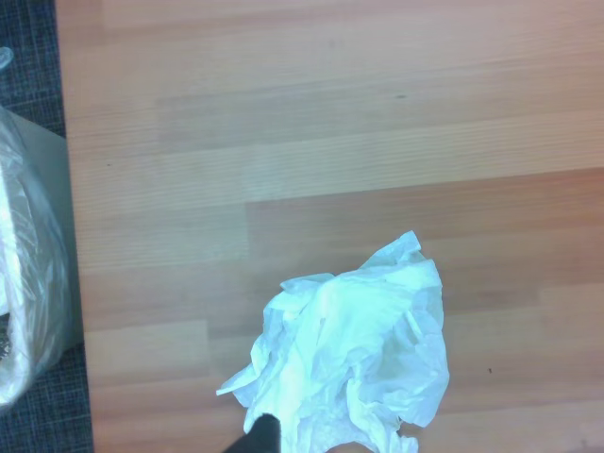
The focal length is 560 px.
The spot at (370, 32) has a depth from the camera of 39.8 centimetres.
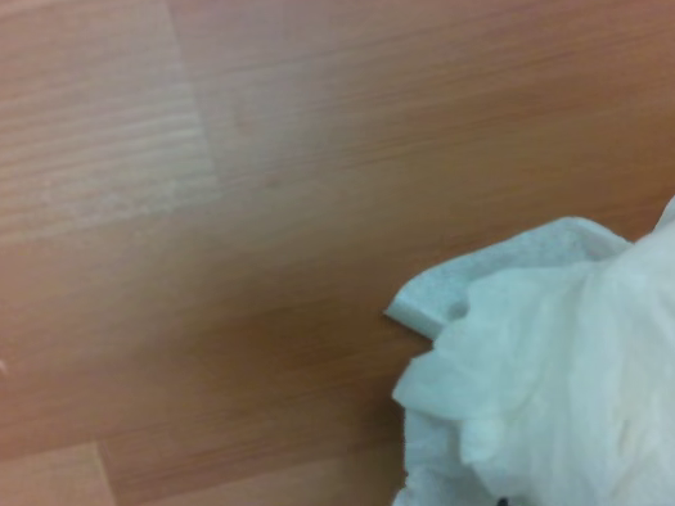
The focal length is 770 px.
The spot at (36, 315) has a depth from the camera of 13.5 centimetres.
